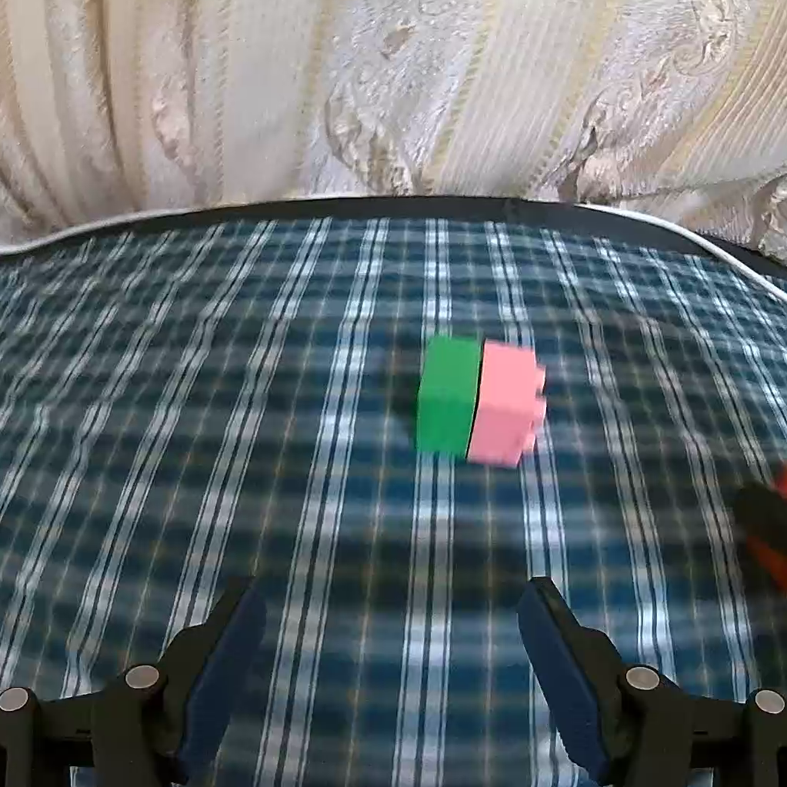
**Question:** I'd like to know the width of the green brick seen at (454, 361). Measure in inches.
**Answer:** Somewhere near 0.7 inches.

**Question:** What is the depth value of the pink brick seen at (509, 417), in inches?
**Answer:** That's 6.0 inches.

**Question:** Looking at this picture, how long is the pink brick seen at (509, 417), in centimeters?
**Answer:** 4.3 centimeters, roughly.

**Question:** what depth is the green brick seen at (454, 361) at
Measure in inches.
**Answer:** 6.3 inches.

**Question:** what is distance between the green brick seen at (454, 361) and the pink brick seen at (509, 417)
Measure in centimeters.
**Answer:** Roughly 2.8 centimeters in a straight line.

